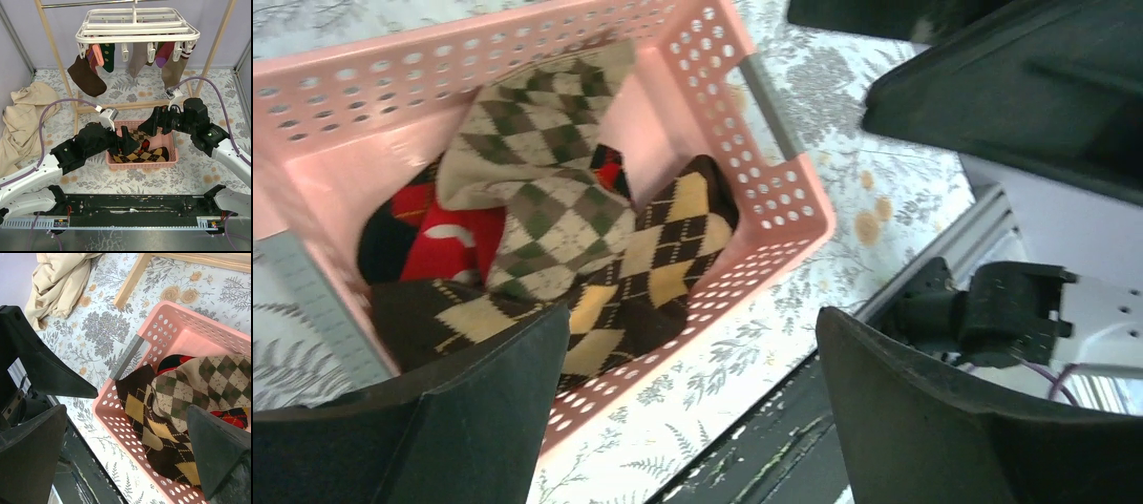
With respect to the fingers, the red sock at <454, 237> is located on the left.
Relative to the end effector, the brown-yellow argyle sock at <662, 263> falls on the left.
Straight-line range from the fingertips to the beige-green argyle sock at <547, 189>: 12.1 cm.
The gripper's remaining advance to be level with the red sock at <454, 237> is 9.3 cm.
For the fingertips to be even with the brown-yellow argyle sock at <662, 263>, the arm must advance 13.4 cm.
